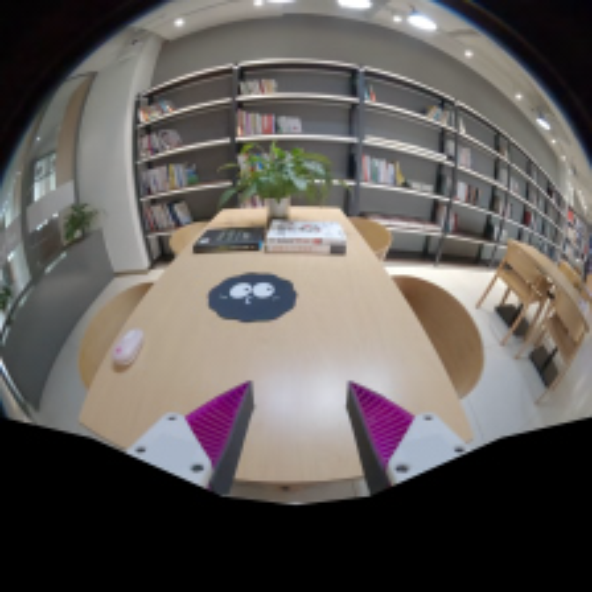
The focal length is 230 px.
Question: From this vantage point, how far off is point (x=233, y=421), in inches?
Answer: 4.1in

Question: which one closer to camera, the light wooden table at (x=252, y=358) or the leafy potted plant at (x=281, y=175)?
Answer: the light wooden table

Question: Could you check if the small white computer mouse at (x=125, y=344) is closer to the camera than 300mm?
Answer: nope

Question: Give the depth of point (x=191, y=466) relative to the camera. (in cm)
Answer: 6.1cm

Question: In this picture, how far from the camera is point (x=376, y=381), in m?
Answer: 0.358m

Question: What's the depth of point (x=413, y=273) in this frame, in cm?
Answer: 227.7cm

